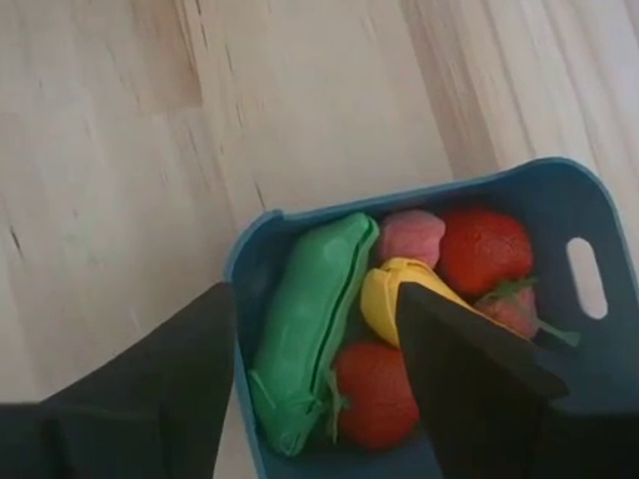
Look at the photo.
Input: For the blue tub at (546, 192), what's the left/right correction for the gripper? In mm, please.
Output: 98 mm right.
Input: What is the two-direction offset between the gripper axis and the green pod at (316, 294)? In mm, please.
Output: 4 mm right and 34 mm down.
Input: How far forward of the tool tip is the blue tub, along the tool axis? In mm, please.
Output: 89 mm.
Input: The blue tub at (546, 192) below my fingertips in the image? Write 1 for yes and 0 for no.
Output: 0.
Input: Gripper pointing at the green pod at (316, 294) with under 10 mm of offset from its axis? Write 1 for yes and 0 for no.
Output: 0
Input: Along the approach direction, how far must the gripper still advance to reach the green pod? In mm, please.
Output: 59 mm.
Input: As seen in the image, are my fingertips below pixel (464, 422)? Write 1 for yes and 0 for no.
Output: 0.
